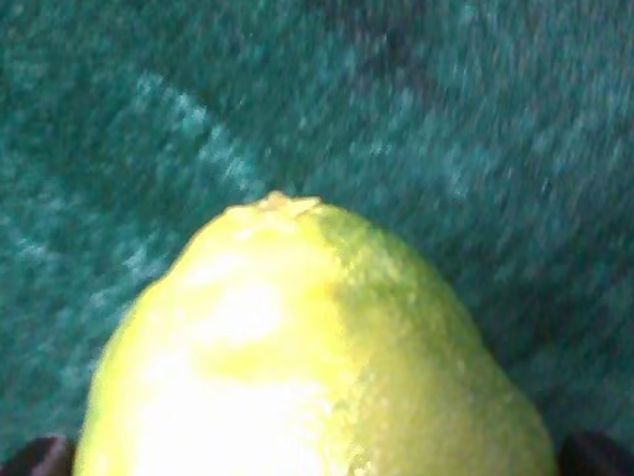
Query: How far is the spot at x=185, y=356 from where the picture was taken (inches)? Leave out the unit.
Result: 3.7
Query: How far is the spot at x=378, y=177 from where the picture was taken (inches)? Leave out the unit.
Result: 9.6
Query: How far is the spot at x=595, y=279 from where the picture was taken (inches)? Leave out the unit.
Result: 10.2
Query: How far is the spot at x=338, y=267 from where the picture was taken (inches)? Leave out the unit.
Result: 3.9
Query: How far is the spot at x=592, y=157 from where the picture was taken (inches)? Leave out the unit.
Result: 9.7
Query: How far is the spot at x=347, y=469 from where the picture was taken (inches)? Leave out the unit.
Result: 3.5
